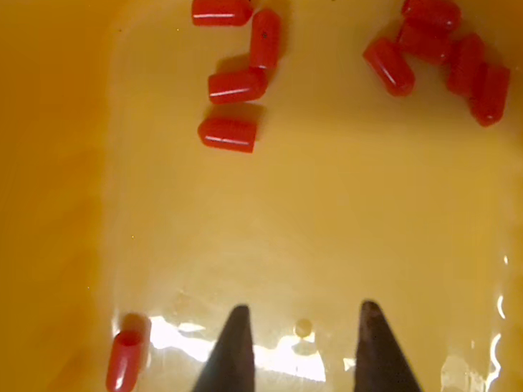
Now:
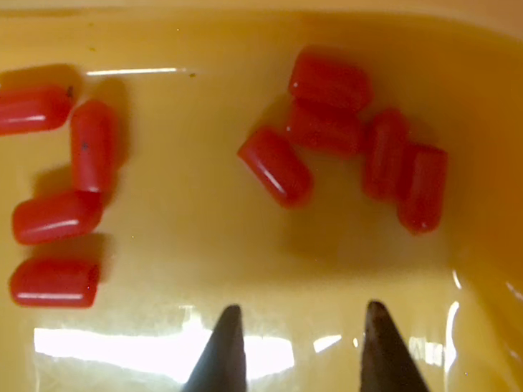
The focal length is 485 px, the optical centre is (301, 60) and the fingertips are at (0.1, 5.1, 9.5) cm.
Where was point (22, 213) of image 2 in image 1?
[213, 80]
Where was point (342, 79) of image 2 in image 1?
[439, 9]
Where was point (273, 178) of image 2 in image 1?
[387, 74]
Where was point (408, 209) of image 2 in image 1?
[479, 107]
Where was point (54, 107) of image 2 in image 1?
[243, 8]
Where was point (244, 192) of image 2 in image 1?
[364, 82]
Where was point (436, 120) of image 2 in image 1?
[504, 47]
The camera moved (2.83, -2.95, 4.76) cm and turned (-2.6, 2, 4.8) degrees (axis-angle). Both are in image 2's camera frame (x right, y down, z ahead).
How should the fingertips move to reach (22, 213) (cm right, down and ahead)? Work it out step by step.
In image 1: (213, 80)
Lens distortion: small
Corrected for the turn = (213, 80) rotated by (2.6, -2, -4.8) degrees = (197, 66)
Disparity in x = 197 - 22 = 175 px
Pixels from centre = 197 - 301 = -104 px
Depth = (focal length * move right - pixels from centre * move ahead) / disparity = (485 * 2.83 - (-104) * 4.76) / 175 = (1372.55 - (-495.04)) / 175 = 1867.59 / 175 = 10.7 cm
Right of the camera: about -6.2 cm
Down from the camera: about 3.1 cm
From the fingertips = (right, down, depth) - fingertips = (-6.2, 3.1, 10.7) - (0.1, 5.1, 9.5) = (-6.3, -2.0, 1.2) cm
Between the fingers? no
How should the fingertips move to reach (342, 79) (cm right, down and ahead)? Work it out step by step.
In image 1: (439, 9)
Lens distortion: small
Corrected for the turn = (439, 9) rotated by (2.6, -2, -4.8) degrees = (416, -23)
Disparity in y = -23 - 79 = -102 px
Pixels from centre = -23 - 60 = -83 px
Depth = (focal length * move down - pixels from centre * move ahead) / disparity = (485 * (-2.95) - (-83) * 4.76) / (-102) = (-1430.75 - (-395.08)) / (-102) = -1035.67 / (-102) = 10.2 cm
Right of the camera = (x - centre x) * depth / focal length = (342 - 301) * 10.2 / 485 = 0.9 cm
Down from the camera = (y - centre y) * depth / focal length = (79 - 60) * 10.2 / 485 = 0.4 cm
From the fingertips = (right, down, depth) - fingertips = (0.9, 0.4, 10.2) - (0.1, 5.1, 9.5) = (0.8, -4.7, 0.7) cm
Between the fingers? no
